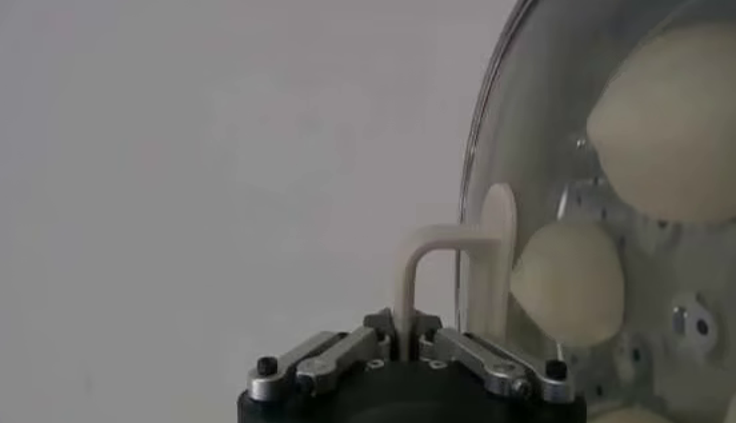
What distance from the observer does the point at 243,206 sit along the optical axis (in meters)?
0.481

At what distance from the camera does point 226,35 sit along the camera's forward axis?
43.6cm

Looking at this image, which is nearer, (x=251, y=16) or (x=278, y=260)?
(x=251, y=16)

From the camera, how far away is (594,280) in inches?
10.23

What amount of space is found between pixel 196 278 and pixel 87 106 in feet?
0.687

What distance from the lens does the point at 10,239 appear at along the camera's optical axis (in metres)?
0.476

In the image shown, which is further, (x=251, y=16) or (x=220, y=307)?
(x=220, y=307)

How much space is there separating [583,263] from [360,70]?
297mm

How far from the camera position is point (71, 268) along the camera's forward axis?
1.601 ft

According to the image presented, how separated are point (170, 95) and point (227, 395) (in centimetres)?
35.7

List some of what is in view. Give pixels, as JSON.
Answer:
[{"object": "perforated tray", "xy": [694, 328]}]

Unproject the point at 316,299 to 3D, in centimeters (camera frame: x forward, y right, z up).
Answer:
(51.5, -6.0, -10.3)

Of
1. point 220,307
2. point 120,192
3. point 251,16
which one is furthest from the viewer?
point 220,307

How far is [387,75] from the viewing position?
1.503 feet

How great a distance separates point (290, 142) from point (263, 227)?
3.91 inches

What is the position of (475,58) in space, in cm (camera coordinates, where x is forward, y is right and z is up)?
(46.1, 11.3, 16.1)

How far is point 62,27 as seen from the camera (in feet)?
1.404

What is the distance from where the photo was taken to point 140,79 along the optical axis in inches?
17.39
